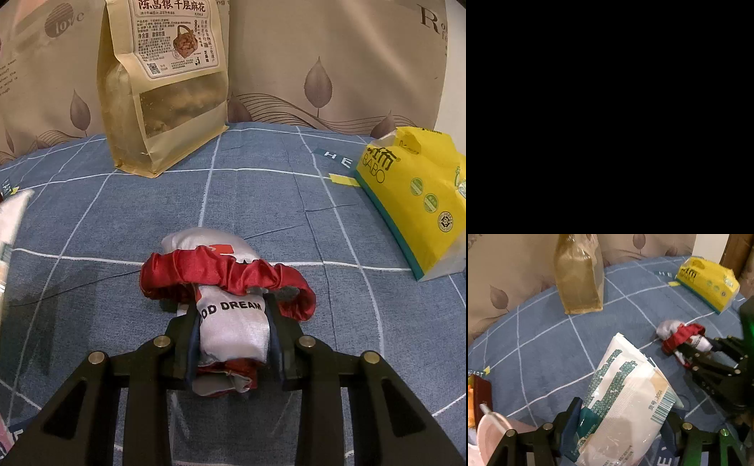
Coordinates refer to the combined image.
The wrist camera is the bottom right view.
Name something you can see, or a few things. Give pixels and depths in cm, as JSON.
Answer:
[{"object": "white plastic packet", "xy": [626, 404], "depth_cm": 8.6}]

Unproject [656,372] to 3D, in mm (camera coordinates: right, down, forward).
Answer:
(32, 16, 92)

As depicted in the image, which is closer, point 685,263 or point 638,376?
point 638,376

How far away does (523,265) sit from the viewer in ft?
0.800

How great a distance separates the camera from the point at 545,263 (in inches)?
10.81

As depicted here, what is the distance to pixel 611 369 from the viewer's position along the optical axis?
96mm

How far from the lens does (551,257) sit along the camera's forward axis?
0.269m

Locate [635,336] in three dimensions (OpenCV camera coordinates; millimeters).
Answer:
(40, -23, 225)

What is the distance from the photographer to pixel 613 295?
0.283 metres

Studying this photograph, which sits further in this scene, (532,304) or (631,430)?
(532,304)

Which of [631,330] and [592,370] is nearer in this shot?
[592,370]

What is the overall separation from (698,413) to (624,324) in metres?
0.191

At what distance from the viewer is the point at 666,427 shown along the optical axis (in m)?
0.076

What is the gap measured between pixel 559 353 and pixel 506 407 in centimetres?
14.5

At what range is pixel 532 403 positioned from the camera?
6.91 inches

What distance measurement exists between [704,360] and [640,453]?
0.133 m

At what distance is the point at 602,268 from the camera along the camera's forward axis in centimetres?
27.6

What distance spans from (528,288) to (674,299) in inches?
14.91
